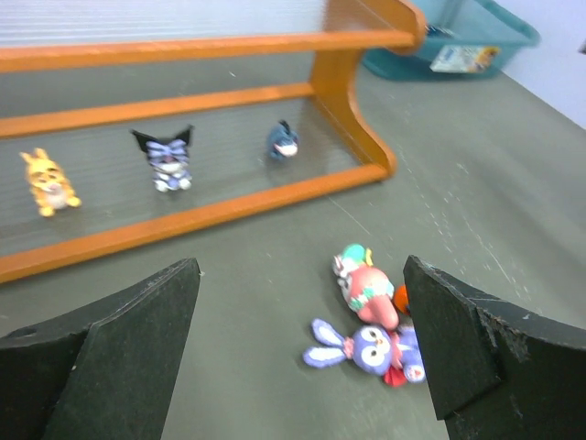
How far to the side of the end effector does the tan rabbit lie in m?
0.203 m left.
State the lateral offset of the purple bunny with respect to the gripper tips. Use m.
0.053 m right.
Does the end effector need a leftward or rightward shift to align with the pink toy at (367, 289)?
Right.
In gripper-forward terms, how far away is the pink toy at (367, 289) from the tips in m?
0.061 m.
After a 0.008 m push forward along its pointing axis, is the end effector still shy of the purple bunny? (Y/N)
Y.
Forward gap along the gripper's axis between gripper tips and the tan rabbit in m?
0.121 m.
